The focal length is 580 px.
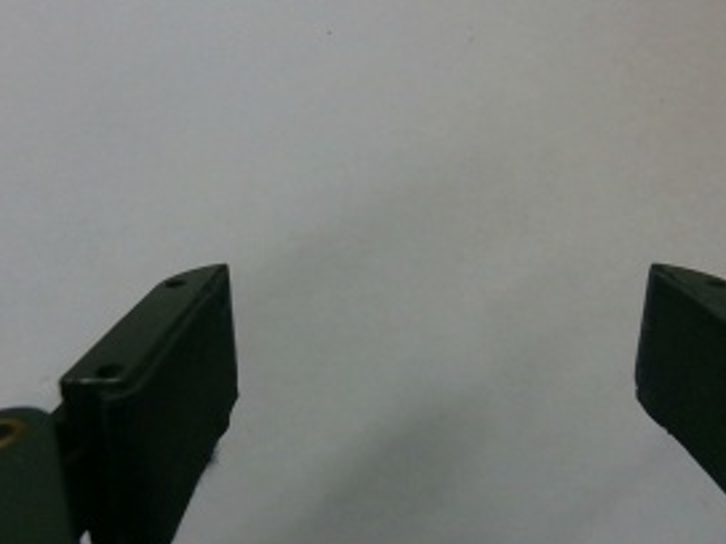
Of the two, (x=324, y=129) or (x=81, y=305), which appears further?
(x=324, y=129)

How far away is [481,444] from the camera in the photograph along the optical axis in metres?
0.141

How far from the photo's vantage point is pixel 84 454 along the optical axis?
0.225 ft

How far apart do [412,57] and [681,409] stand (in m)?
0.165

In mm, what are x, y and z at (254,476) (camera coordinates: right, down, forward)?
(-26, 50, 144)

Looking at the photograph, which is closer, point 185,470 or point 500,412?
point 185,470

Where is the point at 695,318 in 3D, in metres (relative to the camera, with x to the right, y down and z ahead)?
(0.048, 0.007, 0.082)

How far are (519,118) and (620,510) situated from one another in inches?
4.87

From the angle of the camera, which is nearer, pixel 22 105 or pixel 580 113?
pixel 580 113

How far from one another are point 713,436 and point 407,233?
0.349 feet

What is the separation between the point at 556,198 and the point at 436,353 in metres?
0.063

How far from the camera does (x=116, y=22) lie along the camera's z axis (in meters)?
0.245

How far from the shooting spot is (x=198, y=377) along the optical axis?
84 mm

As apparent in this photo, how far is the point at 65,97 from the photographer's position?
0.735ft

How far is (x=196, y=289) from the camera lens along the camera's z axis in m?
0.089

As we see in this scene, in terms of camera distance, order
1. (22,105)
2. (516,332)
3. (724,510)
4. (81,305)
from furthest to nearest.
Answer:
(22,105)
(81,305)
(516,332)
(724,510)

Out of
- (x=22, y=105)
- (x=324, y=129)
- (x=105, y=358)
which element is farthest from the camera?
(x=22, y=105)

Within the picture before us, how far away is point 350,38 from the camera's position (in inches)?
8.76

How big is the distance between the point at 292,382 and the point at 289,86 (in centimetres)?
11.4

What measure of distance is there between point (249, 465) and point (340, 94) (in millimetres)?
130

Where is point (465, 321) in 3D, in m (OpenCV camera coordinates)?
(0.028, 0.013, 0.158)

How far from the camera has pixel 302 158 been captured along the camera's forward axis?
0.194m

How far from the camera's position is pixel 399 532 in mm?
133
